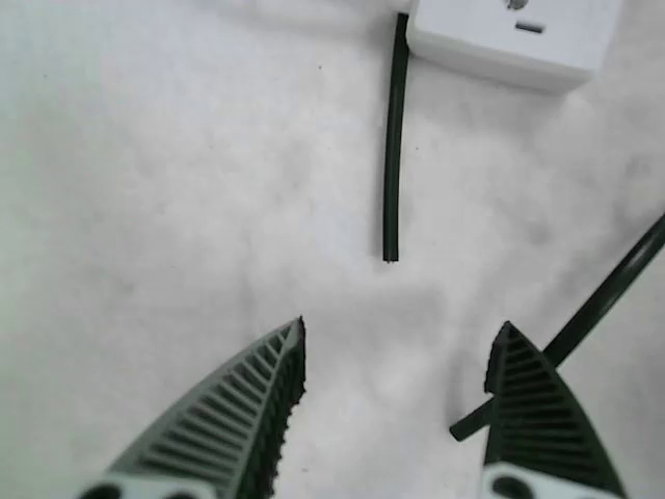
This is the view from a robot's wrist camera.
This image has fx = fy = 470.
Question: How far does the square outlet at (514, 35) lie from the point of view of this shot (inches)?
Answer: about 4.4 inches

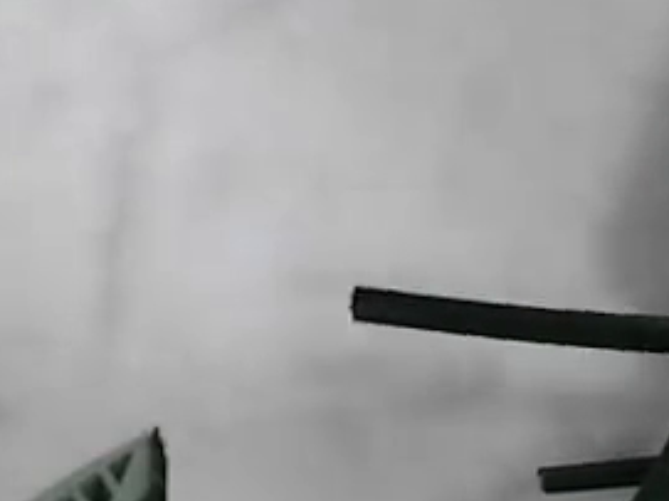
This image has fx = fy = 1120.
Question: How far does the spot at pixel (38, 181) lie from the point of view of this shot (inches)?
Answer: about 5.9 inches

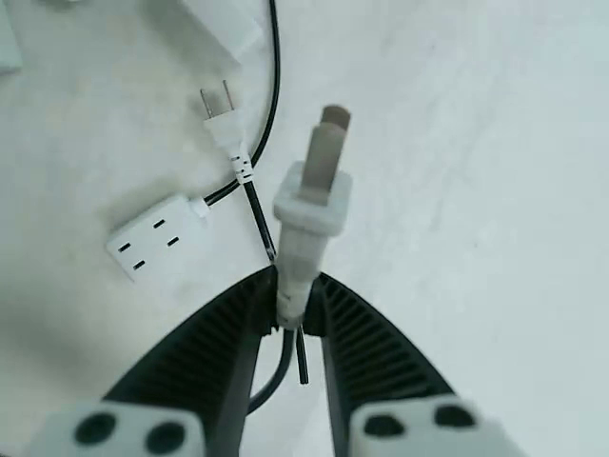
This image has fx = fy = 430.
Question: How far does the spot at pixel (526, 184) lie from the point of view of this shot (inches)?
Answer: about 10.2 inches

